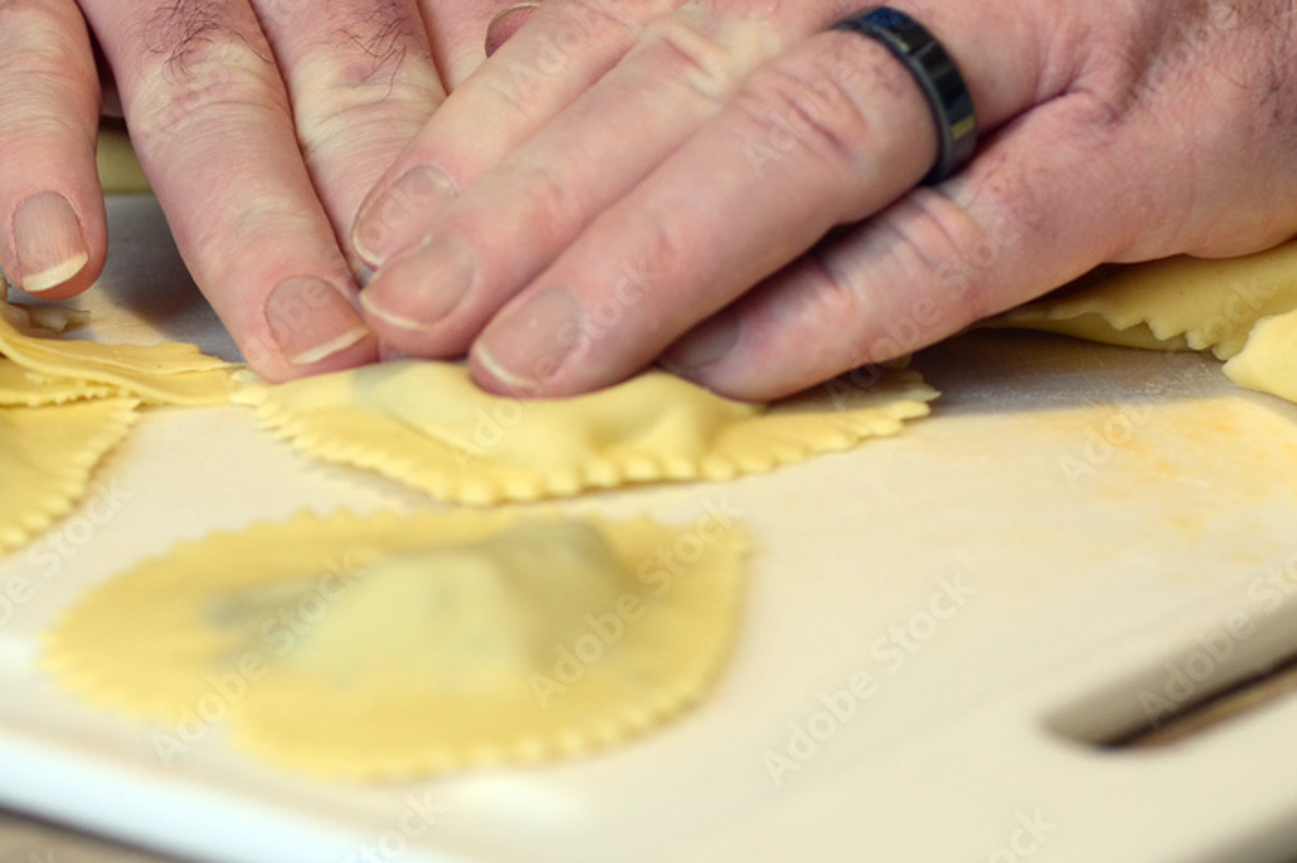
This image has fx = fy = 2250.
what is distance of the ravioli at (412, 639) to the camera
A rough figure will do.
About 25 cm.
Is the point at (190, 757) farther from the camera than the black ring, or is it the other way around?
The black ring.
Camera distance of the point at (928, 671)? A rough figure will do.
About 25 cm.
Work out how far the point at (1027, 621) is from the camera's viewpoint. A rough figure will do.
About 26 cm.
How far off is the point at (443, 748) from whoever took this picture? A rough figure will do.
About 24 cm.
